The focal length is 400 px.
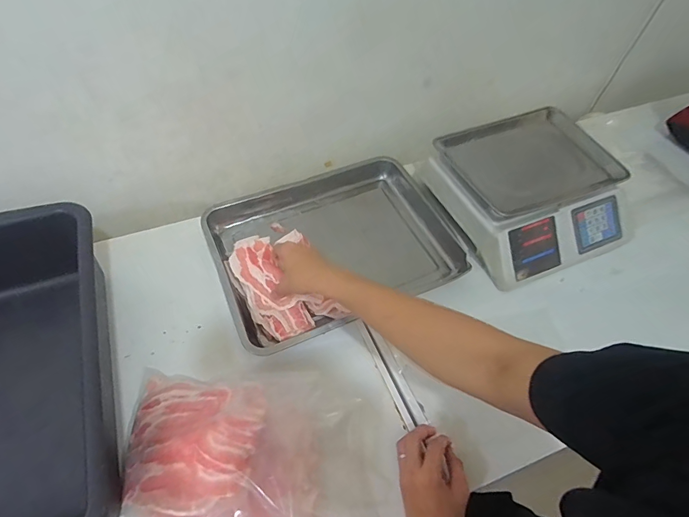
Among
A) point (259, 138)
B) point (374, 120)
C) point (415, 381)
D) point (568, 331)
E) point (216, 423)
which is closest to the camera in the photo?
point (216, 423)

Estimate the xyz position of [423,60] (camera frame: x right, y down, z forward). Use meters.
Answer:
(0.165, -0.420, 0.888)

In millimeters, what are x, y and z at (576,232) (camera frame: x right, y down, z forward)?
(440, -47, 801)

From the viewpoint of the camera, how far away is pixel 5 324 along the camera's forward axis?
0.636 meters

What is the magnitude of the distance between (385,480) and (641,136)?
99.2 centimetres

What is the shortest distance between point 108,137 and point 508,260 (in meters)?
0.762

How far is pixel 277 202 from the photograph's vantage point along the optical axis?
2.770ft

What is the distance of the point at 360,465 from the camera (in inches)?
22.10

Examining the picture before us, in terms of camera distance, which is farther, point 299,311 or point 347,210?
point 347,210

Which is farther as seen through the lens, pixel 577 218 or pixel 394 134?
pixel 394 134

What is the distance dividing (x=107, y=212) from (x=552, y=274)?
2.924 feet

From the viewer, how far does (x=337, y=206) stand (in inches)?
34.40

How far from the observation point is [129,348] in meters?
0.633

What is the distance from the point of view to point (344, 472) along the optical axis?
1.793 ft

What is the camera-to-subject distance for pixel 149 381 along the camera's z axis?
57.6 centimetres

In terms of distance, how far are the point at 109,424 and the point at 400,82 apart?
2.873 ft

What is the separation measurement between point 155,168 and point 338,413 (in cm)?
59.6

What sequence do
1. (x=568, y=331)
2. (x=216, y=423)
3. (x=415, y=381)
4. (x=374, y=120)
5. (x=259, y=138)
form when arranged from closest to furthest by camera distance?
(x=216, y=423) < (x=415, y=381) < (x=568, y=331) < (x=259, y=138) < (x=374, y=120)

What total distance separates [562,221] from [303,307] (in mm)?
515

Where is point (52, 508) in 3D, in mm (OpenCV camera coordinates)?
(-410, 351, 508)

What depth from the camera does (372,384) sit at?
633 millimetres

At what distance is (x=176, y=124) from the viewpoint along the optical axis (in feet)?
2.473

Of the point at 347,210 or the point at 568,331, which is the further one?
the point at 347,210
